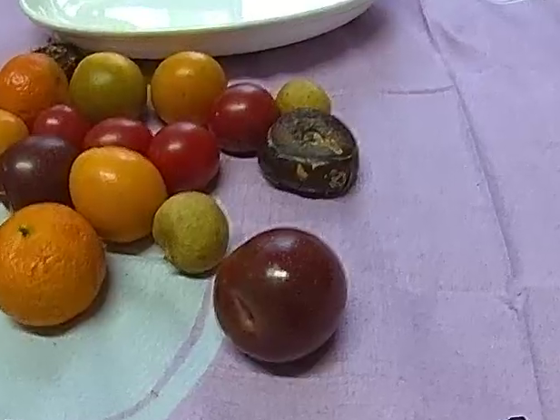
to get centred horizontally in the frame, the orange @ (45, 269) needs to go right.
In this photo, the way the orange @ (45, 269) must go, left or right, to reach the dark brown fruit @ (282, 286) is right.
